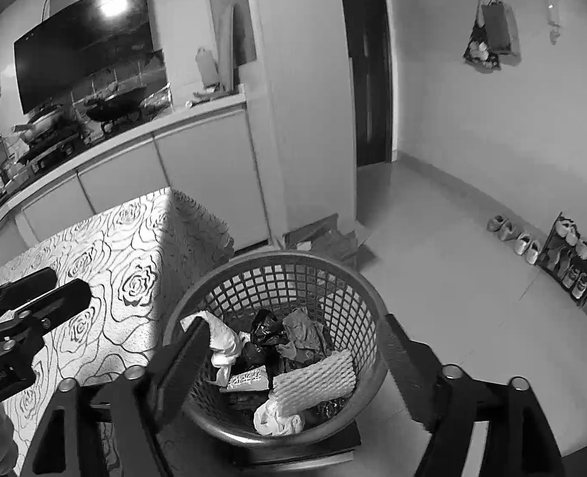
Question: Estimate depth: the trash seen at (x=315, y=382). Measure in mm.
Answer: 197 mm

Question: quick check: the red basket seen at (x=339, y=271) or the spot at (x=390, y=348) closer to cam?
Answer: The spot at (x=390, y=348)

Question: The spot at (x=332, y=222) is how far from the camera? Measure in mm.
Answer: 1084 mm

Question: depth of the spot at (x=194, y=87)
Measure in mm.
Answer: 1254 mm

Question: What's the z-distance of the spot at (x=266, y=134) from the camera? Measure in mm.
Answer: 863 mm

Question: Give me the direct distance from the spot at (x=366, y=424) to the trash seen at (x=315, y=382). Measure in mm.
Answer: 659 mm

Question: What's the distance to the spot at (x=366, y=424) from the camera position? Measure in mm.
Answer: 634 mm

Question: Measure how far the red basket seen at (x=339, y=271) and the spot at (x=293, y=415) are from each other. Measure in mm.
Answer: 150 mm

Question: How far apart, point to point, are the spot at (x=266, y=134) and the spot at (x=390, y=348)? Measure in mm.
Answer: 881 mm

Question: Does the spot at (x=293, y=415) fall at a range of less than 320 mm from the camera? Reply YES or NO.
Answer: YES

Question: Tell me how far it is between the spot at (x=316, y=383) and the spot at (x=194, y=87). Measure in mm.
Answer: 1568 mm

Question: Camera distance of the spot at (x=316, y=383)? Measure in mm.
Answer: 198 mm

